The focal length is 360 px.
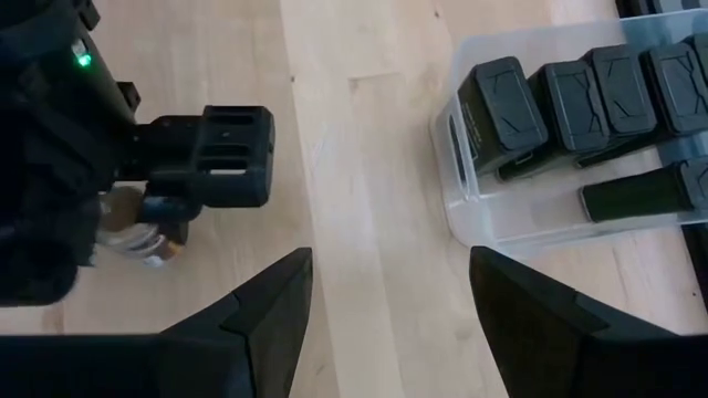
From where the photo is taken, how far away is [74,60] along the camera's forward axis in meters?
0.127

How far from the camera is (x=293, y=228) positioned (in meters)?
0.276

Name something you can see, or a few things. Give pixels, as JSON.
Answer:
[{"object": "clear bin", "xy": [465, 210]}]

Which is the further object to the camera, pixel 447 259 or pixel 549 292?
pixel 447 259

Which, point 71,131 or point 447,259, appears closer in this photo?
point 71,131

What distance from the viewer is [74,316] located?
0.256 meters

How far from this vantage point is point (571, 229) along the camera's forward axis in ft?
0.951

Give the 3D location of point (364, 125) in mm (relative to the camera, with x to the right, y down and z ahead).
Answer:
(7, -62, 292)

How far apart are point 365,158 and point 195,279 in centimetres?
15.8

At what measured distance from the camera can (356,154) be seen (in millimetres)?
288

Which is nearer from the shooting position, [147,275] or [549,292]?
[549,292]

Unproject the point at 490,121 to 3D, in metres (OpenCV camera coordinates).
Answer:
(0.079, -0.047, 0.210)

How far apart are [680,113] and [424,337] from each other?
220 millimetres

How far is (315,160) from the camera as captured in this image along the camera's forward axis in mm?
285

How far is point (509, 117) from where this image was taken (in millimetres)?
208

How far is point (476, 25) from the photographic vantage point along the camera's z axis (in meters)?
0.314

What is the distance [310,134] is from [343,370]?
182 millimetres

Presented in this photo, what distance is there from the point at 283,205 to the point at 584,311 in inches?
9.22
